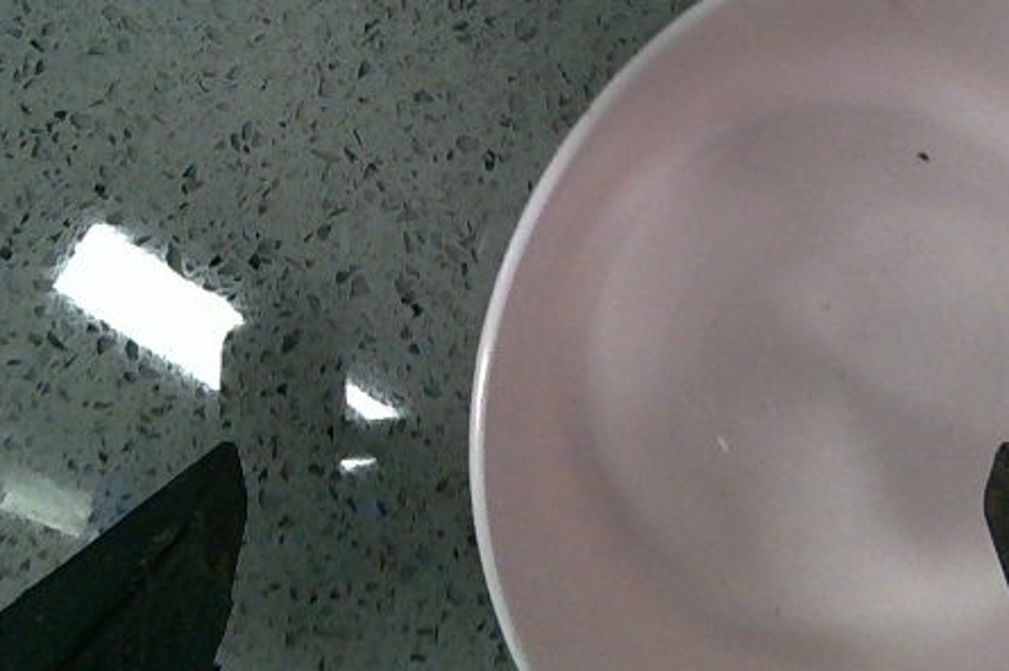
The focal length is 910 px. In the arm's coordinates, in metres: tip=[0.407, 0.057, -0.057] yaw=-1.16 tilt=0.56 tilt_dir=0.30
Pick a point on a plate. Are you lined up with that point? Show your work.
Plate: at (901, 214)
Spot straight below the gripper: (561, 427)
Offset right in the image ≈ 0.052 m
Offset up in the image ≈ 0.032 m
Image right, in the arm's axes = (cos(yaw), sin(yaw)) = (cos(-1.16), sin(-1.16)) = (0.399, -0.917)
Image up, in the arm's axes = (-sin(yaw), cos(yaw)) = (0.917, 0.399)
Move = offset right · image right + offset up · image up = 0.052 · (0.399, -0.917) + 0.032 · (0.917, 0.399) = (0.050, -0.035) m
Target = tip + move = (0.407, 0.057) + (0.050, -0.035) = (0.457, 0.022) m
Length of the move = √(0.050² + (-0.035)²) = 0.061 m
Lined up (within 0.02 m)? 0.061 ≥ 0.02, so no
